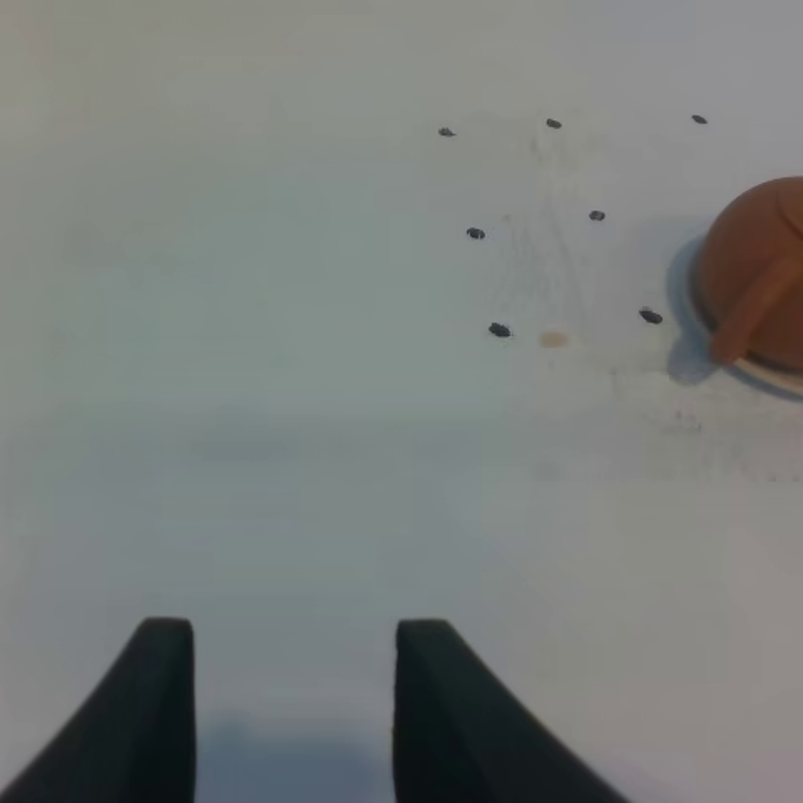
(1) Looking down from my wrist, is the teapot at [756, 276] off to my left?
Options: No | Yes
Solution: No
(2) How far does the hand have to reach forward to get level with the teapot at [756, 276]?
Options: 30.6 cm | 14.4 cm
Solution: 30.6 cm
